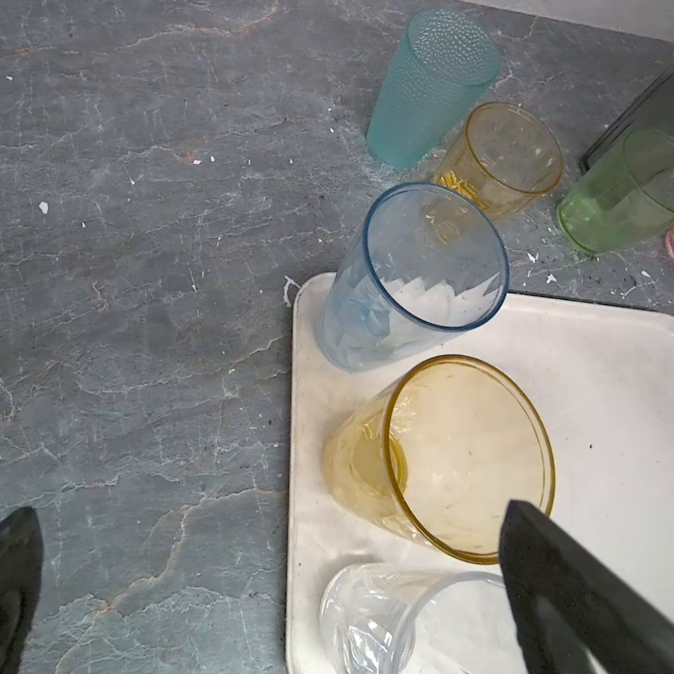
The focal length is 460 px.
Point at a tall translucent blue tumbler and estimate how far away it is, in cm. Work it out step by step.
Position in the image: (446, 62)
Opposite edges: (387, 72), (469, 110)
Size in pixels = √((469 − 387)² + (110 − 72)²) = 90 px
Actual size ≈ 7.2 cm
Depth = focal length × actual size ÷ size in pixels = 460 × 7.2 ÷ 90 = 36.8 cm
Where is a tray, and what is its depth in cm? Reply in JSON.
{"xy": [611, 369], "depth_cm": 40.5}
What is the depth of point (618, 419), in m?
0.39
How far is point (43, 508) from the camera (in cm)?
29.2
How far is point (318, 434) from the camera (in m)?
0.34
